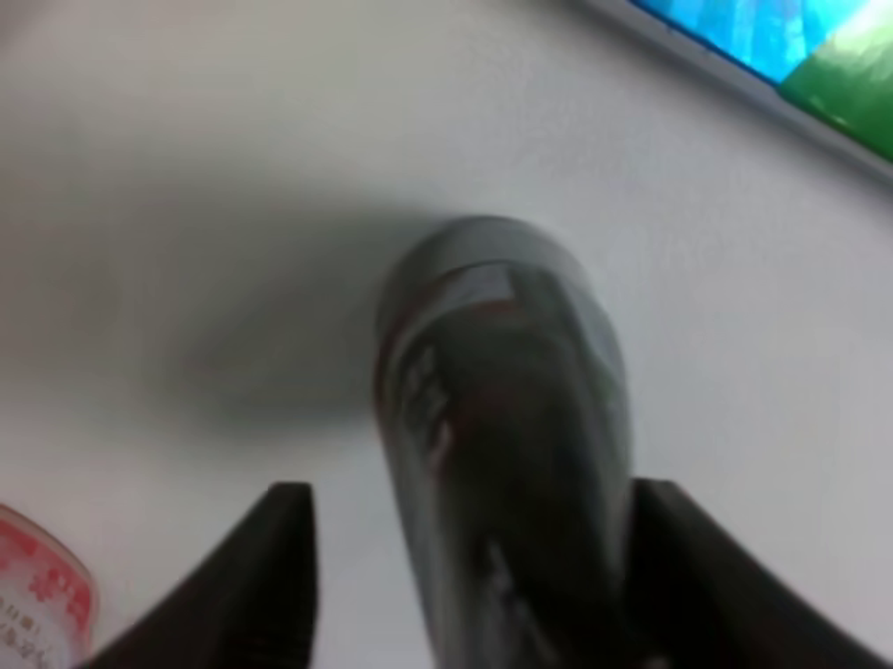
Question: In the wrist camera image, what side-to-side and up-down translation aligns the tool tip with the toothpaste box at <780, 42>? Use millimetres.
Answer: right: 45, up: 65

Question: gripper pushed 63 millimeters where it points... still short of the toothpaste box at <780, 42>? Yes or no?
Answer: no

